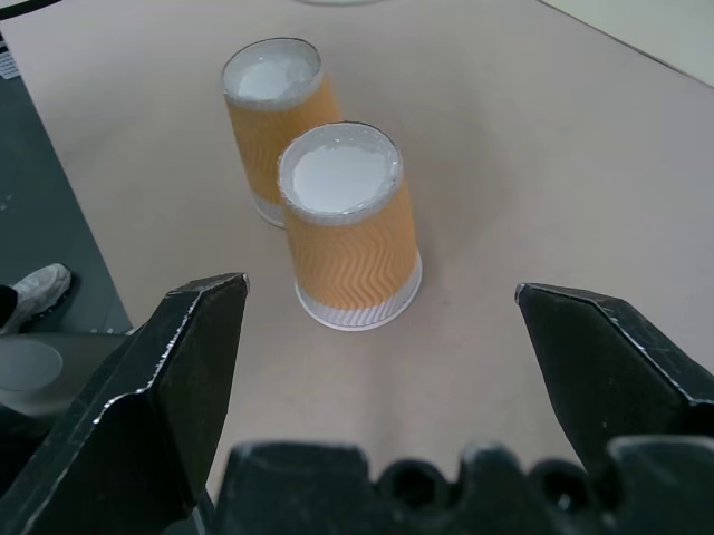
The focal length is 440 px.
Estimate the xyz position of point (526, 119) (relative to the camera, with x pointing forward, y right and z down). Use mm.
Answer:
(299, 119, -99)

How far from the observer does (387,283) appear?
0.209 metres

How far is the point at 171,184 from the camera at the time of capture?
0.301 meters

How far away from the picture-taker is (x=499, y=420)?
7.94 inches

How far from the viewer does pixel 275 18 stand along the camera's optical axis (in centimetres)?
39.7

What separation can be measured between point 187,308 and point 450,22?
379 millimetres

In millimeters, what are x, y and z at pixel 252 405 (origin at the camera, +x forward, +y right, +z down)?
(217, -48, 69)

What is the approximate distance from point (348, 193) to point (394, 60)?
223mm

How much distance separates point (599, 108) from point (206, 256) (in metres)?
0.277

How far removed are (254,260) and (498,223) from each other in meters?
0.144

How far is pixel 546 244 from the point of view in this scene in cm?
24.7

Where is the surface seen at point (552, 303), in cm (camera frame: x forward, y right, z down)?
(8.8, 4.0, 0.8)

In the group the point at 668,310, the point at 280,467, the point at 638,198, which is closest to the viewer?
the point at 280,467

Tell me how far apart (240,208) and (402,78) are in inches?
6.35

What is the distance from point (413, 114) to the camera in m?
0.313

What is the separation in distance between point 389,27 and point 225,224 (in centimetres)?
22.9

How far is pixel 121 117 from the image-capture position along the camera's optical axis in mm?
345

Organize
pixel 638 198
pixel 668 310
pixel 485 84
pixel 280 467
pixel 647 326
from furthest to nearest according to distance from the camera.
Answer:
pixel 485 84, pixel 638 198, pixel 668 310, pixel 647 326, pixel 280 467

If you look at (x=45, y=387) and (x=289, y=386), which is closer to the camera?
(x=289, y=386)

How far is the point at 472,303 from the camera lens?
9.19 inches

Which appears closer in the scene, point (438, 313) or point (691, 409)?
point (691, 409)

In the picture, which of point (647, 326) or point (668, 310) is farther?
point (668, 310)

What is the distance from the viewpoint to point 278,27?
38.9 centimetres
